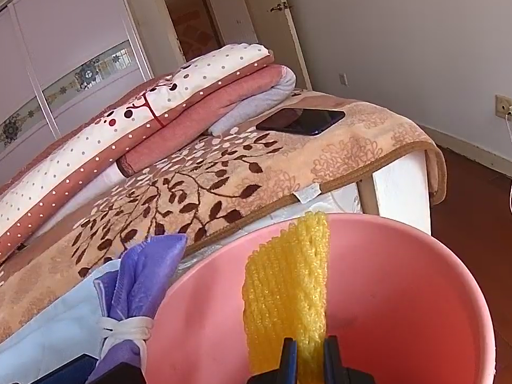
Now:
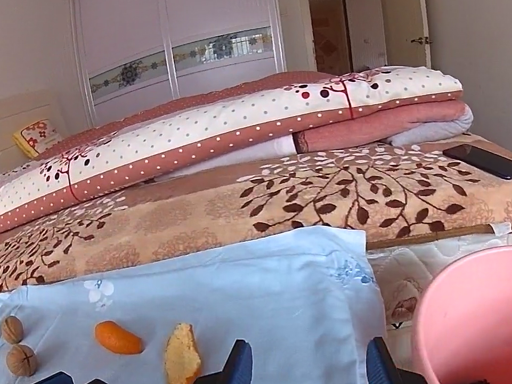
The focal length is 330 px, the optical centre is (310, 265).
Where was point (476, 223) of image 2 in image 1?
[278, 197]
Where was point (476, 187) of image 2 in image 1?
[275, 158]
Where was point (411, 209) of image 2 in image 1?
[204, 208]
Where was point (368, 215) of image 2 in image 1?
[164, 229]
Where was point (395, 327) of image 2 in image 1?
hidden
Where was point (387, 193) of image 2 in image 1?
[182, 198]
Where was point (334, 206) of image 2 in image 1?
[135, 230]
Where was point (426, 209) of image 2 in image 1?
[219, 201]
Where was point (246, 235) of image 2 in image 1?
[72, 285]
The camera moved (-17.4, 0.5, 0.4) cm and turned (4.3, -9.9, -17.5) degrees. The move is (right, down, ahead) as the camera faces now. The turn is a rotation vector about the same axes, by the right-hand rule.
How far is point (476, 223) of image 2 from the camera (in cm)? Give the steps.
Same point in image 1: (278, 197)
Lens distortion: too large to triangulate
Depth by eye ≈ 40.6 cm
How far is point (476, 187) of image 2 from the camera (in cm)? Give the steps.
Same point in image 1: (275, 158)
Lens distortion: too large to triangulate
Depth by eye ≈ 42.3 cm
